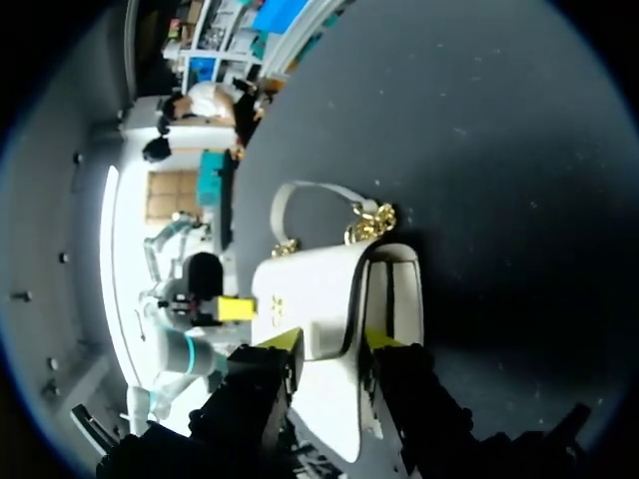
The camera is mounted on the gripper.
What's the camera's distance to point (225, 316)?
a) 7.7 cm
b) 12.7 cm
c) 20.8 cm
c)
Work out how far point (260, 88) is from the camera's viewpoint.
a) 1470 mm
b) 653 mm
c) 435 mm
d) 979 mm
a)
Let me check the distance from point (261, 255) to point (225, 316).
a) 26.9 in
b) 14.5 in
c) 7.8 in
c)
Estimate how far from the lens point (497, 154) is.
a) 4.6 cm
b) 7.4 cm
b)
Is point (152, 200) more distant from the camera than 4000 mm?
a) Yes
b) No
b)
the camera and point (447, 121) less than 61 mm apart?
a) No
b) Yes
a)
